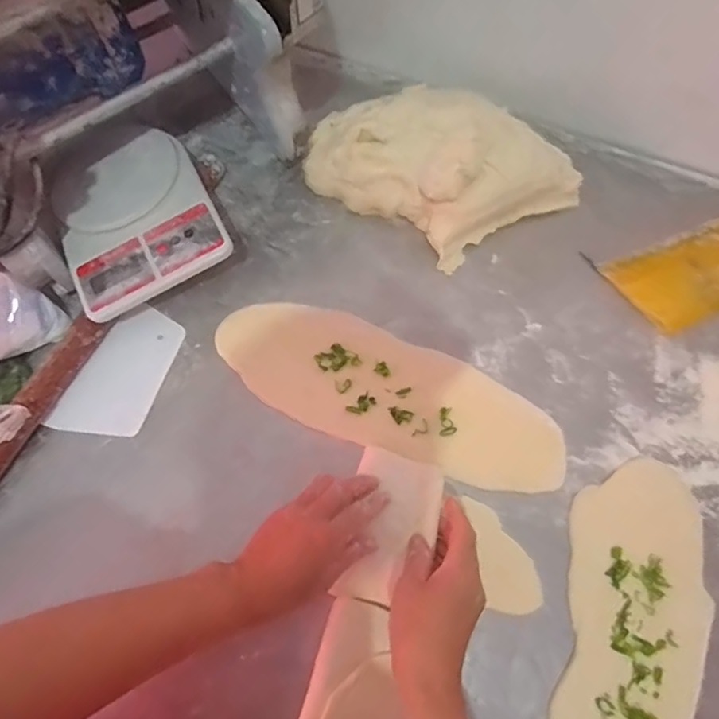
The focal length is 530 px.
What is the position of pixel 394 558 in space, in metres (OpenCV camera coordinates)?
(0.030, 0.173, 0.459)

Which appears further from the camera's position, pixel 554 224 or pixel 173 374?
pixel 554 224

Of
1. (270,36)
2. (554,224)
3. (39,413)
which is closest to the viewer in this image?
(270,36)

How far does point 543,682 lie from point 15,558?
486mm

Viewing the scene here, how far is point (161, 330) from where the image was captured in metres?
0.551

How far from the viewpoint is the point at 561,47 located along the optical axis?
0.608 metres

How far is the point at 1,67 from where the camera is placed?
1.469ft

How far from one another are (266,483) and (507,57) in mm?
566

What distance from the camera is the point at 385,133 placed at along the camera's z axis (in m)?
0.569

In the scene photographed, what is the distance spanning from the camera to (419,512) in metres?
0.474

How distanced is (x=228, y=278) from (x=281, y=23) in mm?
246

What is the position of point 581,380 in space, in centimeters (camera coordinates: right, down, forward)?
(22.9, 2.2, 54.6)

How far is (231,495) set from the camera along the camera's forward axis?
50.9 centimetres

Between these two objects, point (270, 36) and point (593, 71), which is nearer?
point (270, 36)

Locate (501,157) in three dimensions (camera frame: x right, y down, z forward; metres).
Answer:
(0.147, -0.210, 0.547)

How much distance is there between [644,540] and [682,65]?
1.719 feet

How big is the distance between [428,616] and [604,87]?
1.972 ft

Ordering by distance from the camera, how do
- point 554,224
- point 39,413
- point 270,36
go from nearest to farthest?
point 270,36 < point 39,413 < point 554,224

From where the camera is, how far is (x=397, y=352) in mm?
546

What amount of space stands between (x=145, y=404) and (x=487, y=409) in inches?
13.43

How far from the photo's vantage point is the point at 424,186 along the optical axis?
1.769 ft

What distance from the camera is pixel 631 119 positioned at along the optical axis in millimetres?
628

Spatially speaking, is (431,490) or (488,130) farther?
(488,130)
